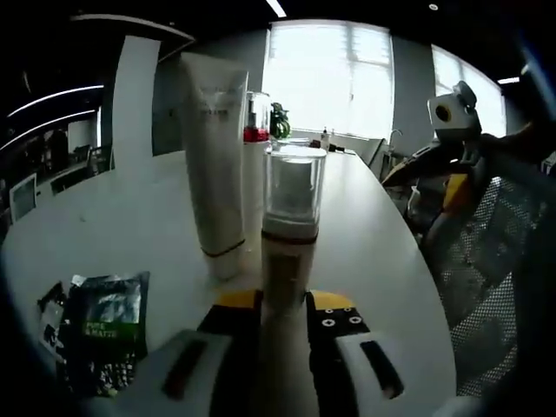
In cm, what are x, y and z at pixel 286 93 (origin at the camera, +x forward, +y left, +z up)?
(213.1, -6.8, 155.6)

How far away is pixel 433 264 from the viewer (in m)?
0.17

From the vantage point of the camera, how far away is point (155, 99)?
2.51m

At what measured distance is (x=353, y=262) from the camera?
189 mm

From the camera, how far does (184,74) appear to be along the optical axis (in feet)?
0.27

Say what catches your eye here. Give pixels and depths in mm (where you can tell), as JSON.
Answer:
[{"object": "small clear-capped bottle", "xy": [290, 234]}, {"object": "white worktop", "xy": [130, 234], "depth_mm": 198}, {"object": "red collar", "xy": [254, 138], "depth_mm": 155}]

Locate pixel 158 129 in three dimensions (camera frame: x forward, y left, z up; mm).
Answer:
(2668, 2325, 1489)

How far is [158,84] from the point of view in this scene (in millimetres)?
2400

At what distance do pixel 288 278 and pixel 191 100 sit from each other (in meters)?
0.12

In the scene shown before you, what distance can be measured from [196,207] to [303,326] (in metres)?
0.12

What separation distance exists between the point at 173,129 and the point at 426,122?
3957 mm

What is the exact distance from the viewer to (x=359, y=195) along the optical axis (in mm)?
406

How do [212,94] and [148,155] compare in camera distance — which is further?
[148,155]

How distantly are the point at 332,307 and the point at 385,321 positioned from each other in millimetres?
80

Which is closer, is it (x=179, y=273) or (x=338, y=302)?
(x=338, y=302)

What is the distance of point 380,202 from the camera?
0.37 meters

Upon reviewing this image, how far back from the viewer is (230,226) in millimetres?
142

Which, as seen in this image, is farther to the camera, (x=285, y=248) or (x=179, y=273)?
(x=179, y=273)
